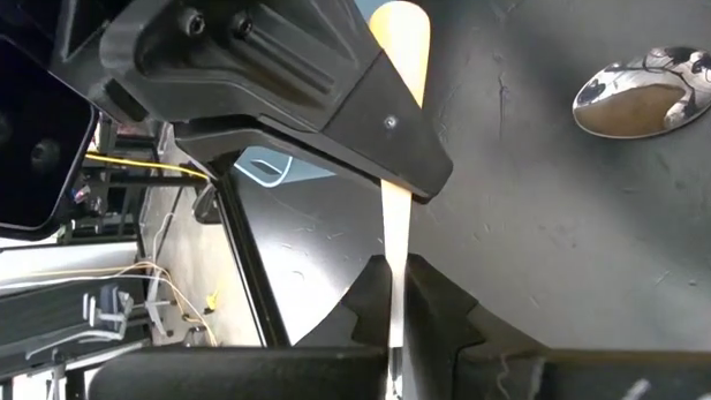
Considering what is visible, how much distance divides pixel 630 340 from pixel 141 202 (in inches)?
197.28

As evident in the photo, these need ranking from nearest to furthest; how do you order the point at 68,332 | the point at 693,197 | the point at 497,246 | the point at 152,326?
1. the point at 693,197
2. the point at 497,246
3. the point at 68,332
4. the point at 152,326

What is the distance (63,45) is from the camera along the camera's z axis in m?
0.092

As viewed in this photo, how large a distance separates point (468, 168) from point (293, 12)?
18.2 centimetres

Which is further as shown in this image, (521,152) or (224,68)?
(521,152)

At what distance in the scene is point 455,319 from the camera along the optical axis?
67 millimetres

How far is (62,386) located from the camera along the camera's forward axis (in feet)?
8.962

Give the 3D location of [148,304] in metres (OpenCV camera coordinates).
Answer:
(-2.135, 1.079, 3.809)

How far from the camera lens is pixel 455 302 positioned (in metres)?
0.074

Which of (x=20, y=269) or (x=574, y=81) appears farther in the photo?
(x=20, y=269)

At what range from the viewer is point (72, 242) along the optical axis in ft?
12.708

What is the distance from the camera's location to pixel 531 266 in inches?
8.46

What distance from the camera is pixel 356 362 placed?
0.113ft

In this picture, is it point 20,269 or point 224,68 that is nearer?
point 224,68

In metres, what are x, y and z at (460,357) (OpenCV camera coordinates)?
(0.016, 0.024, 0.057)

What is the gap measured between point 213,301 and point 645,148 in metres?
3.068

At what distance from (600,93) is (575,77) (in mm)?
38

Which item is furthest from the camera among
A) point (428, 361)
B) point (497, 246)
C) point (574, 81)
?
point (497, 246)

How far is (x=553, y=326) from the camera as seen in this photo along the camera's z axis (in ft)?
0.678

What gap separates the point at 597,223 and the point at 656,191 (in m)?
0.029

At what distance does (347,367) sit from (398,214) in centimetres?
6.6

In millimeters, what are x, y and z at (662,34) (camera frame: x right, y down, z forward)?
(140, -76, 169)

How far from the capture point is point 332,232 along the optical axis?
35.9 centimetres
